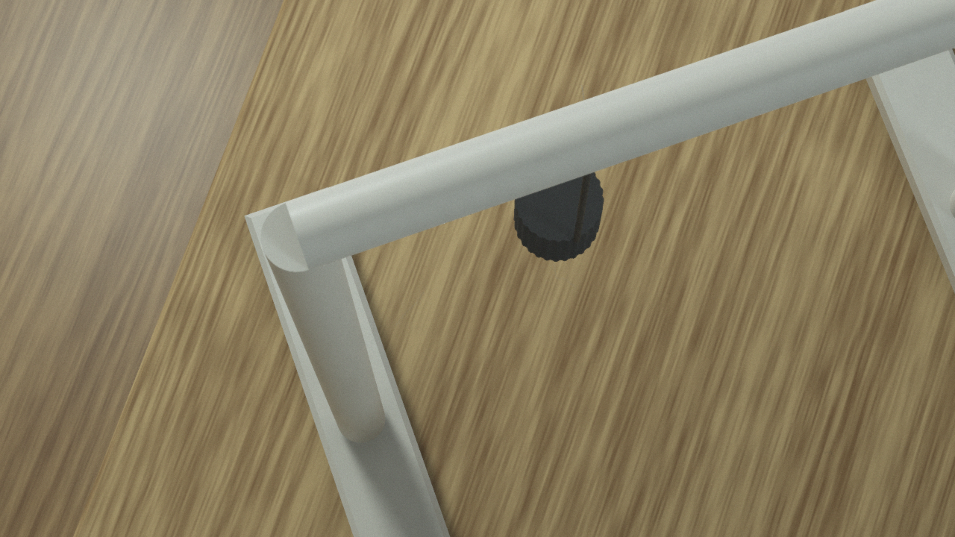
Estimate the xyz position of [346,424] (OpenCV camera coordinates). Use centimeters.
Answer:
(-4.1, 4.9, 69.7)

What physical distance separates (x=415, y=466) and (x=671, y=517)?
88mm

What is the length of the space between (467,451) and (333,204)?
0.898 ft

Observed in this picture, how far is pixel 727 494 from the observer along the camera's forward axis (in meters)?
0.74

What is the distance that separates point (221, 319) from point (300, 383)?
0.04 metres

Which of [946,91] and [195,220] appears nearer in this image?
[946,91]

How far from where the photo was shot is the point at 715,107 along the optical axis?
487 mm

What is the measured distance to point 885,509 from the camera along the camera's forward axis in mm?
738

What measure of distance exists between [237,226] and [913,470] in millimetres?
245

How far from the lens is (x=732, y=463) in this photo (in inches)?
29.18

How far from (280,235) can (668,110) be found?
0.09 m

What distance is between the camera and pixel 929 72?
2.492 ft

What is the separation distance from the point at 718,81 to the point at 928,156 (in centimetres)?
28.4

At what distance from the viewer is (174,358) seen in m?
0.75

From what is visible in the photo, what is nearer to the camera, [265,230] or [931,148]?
[265,230]

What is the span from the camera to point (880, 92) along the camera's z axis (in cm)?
76.0

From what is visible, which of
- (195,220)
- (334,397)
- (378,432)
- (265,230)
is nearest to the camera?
(265,230)

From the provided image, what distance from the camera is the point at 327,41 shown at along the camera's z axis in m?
0.78

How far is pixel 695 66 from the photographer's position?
19.30 inches

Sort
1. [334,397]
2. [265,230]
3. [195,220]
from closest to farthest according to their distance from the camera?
[265,230]
[334,397]
[195,220]

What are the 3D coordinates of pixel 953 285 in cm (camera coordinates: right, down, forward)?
(16.2, 0.6, 75.1)

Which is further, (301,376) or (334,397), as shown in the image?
(301,376)

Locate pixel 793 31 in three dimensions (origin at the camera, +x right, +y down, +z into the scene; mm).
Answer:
(71, -53, 493)
